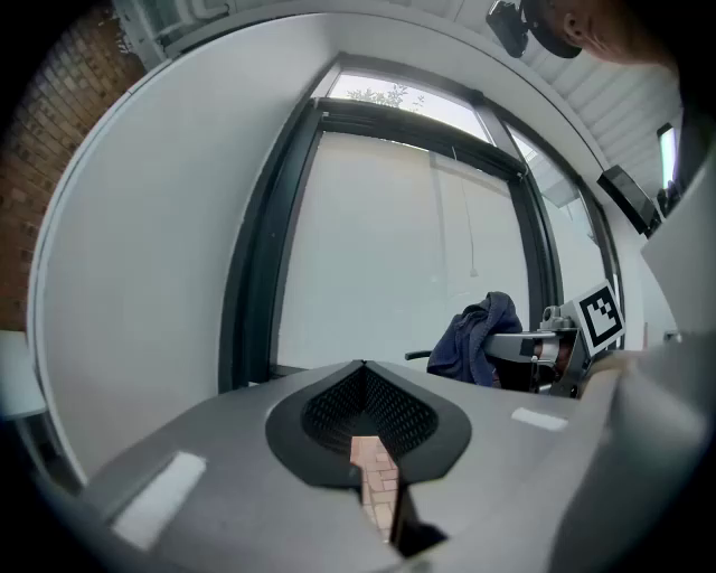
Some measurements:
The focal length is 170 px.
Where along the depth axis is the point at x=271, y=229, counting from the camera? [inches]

12.4in.

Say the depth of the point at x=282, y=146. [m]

Close to 0.343m.

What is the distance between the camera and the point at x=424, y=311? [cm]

40.8cm.

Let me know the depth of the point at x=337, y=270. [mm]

Somewhere near 404mm.

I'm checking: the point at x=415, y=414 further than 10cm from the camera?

no

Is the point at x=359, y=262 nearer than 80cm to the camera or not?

yes

